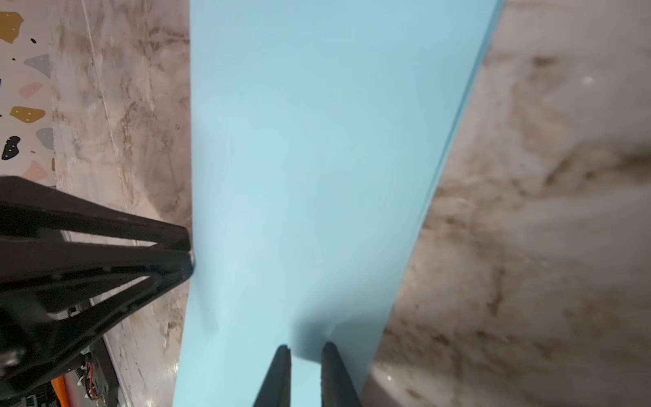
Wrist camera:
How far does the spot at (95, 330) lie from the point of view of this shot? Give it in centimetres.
around 11.7 cm

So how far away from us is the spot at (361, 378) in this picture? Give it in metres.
around 0.089 m

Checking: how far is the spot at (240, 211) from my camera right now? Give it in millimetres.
around 113 mm

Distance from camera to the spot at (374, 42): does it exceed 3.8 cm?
yes

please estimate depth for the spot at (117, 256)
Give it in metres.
around 0.108 m

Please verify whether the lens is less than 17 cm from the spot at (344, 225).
yes

